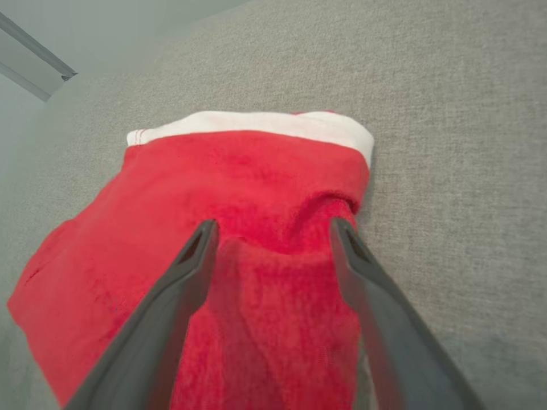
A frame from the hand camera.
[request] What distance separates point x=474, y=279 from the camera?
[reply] 104 millimeters
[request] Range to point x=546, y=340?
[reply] 90 millimeters
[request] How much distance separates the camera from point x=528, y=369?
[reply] 89 millimeters
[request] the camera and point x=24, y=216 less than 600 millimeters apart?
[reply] yes
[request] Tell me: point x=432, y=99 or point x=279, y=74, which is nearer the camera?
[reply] point x=432, y=99
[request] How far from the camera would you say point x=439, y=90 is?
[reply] 139 millimeters
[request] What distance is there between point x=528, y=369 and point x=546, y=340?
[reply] 11 millimeters
